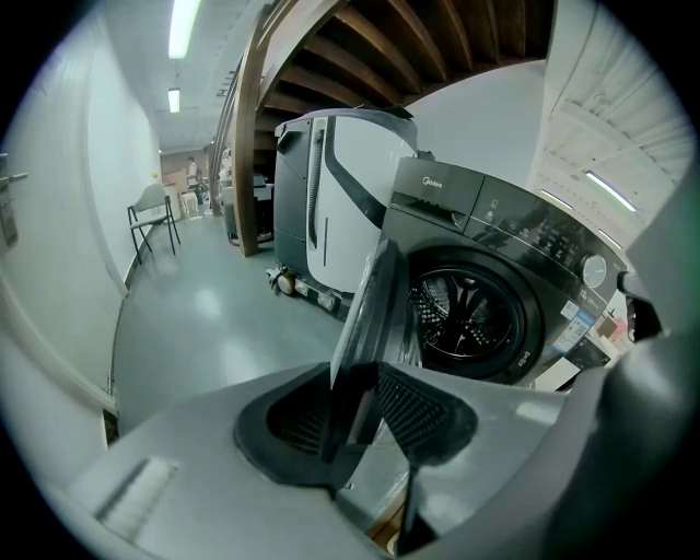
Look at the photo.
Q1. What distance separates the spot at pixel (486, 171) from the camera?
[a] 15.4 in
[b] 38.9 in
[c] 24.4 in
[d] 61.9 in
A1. b

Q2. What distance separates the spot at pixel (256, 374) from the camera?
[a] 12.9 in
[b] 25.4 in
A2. b

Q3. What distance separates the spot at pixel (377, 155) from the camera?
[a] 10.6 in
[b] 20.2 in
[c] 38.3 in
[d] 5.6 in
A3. b

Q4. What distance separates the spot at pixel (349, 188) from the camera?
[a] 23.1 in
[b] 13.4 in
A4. a

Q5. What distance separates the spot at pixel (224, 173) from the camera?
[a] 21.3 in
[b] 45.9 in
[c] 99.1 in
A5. b

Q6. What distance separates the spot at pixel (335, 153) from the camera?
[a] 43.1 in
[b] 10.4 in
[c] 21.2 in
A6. c

